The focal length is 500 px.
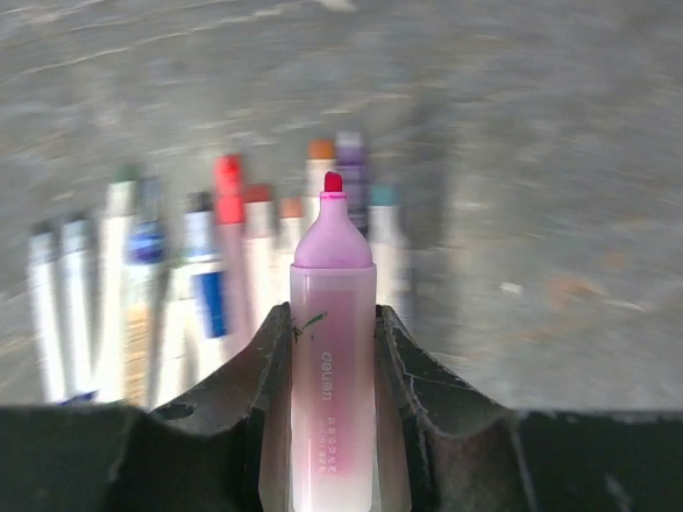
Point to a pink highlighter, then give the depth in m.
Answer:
(333, 374), 0.135 m

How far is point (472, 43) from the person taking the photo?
175 millimetres

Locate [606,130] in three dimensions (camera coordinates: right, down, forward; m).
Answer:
(0.094, -0.044, 0.177)

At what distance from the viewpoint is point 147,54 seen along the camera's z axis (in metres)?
0.191

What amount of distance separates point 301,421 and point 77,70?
0.160m

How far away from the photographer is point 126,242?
8.23 inches

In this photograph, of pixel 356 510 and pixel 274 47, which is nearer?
pixel 356 510

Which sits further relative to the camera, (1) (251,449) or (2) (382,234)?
(2) (382,234)

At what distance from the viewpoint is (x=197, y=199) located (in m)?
0.203

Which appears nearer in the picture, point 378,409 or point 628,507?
point 628,507

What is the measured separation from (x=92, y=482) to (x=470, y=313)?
0.598 feet

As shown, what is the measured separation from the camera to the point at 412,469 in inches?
2.60

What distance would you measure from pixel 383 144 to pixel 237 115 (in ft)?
0.186

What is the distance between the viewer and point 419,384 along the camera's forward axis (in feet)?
0.287

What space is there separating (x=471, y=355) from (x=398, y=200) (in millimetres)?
71

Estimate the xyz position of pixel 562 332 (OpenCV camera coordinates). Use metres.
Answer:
(0.088, 0.030, 0.199)

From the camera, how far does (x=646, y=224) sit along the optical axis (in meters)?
0.184

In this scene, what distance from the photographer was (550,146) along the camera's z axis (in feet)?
0.594
